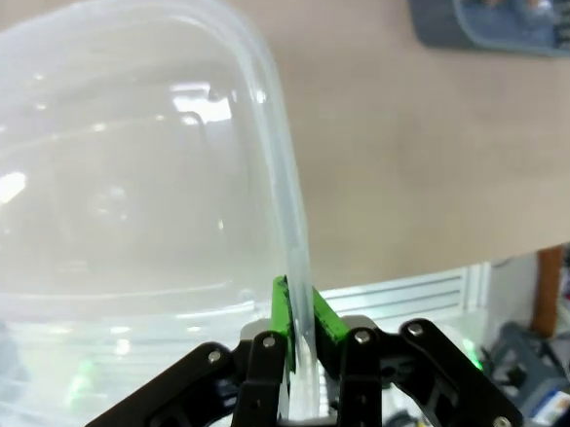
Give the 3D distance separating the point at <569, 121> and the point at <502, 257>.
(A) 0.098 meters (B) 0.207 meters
(B) 0.207 meters
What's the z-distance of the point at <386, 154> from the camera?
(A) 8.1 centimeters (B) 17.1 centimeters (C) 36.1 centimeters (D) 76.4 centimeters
(C) 36.1 centimeters
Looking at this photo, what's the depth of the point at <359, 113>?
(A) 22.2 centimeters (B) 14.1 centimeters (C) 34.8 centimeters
(C) 34.8 centimeters
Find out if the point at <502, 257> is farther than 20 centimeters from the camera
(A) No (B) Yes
(B) Yes
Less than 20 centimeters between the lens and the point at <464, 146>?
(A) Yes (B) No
(B) No
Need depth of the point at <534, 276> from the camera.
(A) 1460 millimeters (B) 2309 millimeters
(A) 1460 millimeters
